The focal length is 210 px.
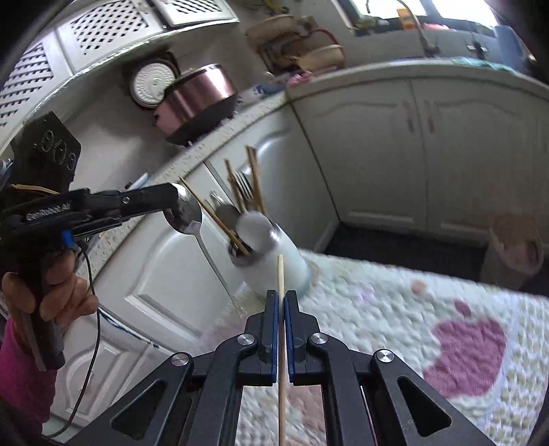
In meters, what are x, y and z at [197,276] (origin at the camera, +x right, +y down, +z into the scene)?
(-0.211, 0.086, 0.531)

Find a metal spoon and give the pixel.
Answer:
[187, 213]

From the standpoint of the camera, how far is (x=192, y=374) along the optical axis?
6.1cm

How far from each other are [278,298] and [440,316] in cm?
24.6

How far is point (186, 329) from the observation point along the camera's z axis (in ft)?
1.713

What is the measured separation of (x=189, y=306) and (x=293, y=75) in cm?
109.6

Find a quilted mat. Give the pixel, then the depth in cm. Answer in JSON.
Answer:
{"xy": [395, 326], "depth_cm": 23.7}

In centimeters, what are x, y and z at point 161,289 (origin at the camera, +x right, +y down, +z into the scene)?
(-28.4, 11.2, 45.9)

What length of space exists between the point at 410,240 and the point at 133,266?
1064mm

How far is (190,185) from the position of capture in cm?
47.8

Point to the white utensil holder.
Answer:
[275, 254]

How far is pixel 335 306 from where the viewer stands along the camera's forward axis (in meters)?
0.302

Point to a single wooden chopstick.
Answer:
[280,274]

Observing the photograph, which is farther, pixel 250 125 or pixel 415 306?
pixel 250 125

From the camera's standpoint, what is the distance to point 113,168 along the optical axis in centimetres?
63.7

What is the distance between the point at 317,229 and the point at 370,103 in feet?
1.902

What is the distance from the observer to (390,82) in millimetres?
420

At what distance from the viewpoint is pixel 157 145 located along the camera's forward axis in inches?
29.72

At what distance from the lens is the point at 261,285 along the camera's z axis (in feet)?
1.027

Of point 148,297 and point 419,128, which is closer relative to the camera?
point 148,297

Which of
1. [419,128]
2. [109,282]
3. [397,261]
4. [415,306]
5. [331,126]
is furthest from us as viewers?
[397,261]
